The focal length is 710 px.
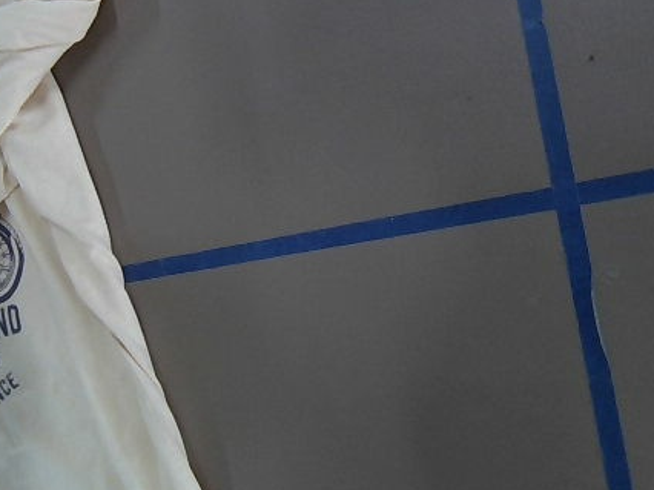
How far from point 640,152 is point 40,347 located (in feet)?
1.085

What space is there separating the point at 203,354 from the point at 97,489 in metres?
0.099

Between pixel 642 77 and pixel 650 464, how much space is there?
164 mm

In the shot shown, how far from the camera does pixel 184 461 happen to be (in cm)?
37.3

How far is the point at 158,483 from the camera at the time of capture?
0.375m

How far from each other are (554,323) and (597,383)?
3.1cm

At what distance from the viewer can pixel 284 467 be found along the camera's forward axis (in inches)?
14.34

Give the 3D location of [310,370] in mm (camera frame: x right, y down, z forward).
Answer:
(-8, 62, 357)

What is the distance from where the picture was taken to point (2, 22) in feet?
1.224

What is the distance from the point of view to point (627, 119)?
302 millimetres

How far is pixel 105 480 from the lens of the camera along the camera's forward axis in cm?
39.4

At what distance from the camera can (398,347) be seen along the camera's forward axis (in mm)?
341

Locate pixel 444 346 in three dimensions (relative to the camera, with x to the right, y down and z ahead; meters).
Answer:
(0.055, 0.047, 0.334)

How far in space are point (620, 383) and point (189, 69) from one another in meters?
0.258

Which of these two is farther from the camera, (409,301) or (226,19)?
(226,19)

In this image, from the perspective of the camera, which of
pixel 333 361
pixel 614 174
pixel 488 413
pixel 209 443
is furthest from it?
pixel 209 443

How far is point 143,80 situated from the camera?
1.250 feet

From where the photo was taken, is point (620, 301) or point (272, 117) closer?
point (620, 301)

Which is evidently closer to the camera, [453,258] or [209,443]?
[453,258]

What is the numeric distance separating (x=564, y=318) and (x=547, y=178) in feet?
0.203

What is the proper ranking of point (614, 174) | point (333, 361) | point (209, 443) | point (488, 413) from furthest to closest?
point (209, 443) → point (333, 361) → point (488, 413) → point (614, 174)

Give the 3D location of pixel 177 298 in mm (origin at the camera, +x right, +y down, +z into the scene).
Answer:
(-80, 28, 380)

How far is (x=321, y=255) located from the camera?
1.155 ft
